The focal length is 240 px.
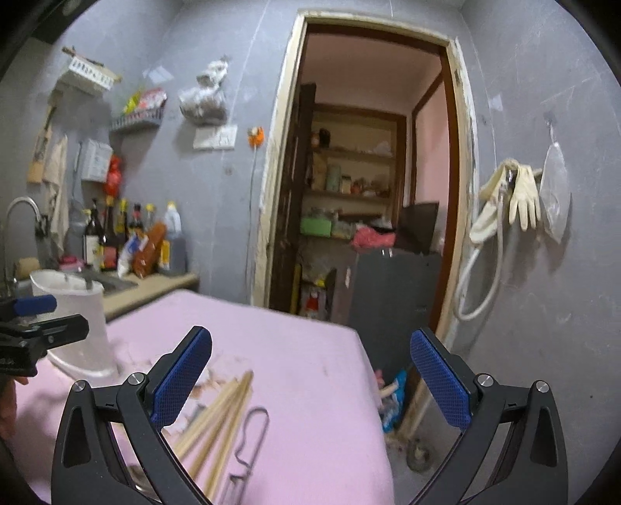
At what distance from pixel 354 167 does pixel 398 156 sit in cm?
41.6

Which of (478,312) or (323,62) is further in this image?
(323,62)

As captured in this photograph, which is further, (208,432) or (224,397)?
(224,397)

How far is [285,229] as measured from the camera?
1489mm

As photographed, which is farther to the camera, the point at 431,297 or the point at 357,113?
the point at 357,113

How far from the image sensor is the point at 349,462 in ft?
0.558

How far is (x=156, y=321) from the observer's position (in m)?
0.407

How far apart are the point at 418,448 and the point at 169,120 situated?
182.6 cm

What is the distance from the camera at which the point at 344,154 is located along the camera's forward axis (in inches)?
77.59

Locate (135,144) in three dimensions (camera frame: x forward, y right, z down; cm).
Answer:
(77.2, -77.6, -51.5)

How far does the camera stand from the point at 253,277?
808 mm

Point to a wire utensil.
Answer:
(252, 439)

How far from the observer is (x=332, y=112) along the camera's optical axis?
190.0cm

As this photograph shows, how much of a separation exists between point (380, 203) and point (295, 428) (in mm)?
2021

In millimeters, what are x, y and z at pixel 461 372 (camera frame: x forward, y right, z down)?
(67, 56, 41)

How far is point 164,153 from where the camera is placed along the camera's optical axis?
76.7cm

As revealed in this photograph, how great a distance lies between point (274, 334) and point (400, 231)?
1345 millimetres

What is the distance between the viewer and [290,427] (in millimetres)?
221
